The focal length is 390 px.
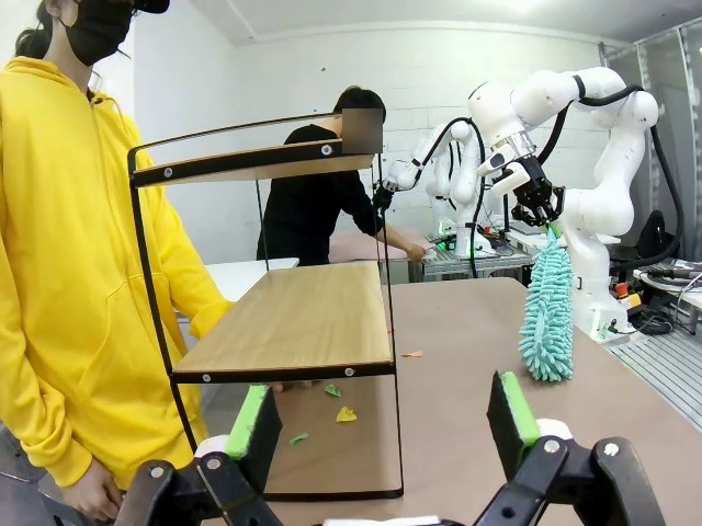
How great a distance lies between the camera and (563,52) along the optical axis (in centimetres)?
317.8

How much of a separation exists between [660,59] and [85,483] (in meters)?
4.19

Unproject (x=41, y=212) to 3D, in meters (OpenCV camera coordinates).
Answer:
(-0.364, -0.082, 0.345)

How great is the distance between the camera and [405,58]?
10.671 feet

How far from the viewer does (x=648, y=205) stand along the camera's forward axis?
298.3cm

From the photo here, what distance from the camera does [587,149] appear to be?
341.1 centimetres

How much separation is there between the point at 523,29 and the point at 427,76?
1.17 m

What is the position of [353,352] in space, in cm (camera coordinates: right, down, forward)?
(-0.5, 6.0, 34.2)

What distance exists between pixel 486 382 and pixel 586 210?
55.5cm

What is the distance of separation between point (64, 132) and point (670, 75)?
394.7cm

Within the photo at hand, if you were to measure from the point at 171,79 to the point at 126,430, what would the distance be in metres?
2.30

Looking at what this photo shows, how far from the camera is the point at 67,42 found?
35.8 cm

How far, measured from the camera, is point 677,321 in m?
0.89

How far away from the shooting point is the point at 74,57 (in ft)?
1.23

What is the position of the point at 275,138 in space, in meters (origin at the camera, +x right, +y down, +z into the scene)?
(-0.766, -1.331, 3.424)

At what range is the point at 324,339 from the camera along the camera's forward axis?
0.38 m

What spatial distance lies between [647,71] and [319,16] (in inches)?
118.66

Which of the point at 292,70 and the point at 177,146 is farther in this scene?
the point at 292,70

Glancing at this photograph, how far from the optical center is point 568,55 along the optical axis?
3184 mm

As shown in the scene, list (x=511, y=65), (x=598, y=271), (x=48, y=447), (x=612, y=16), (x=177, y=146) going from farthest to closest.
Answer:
(x=511, y=65) > (x=612, y=16) > (x=177, y=146) > (x=598, y=271) > (x=48, y=447)

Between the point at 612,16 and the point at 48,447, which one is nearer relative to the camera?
the point at 48,447

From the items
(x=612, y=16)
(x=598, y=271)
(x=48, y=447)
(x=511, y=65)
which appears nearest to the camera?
(x=48, y=447)

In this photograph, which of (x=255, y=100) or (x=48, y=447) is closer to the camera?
(x=48, y=447)
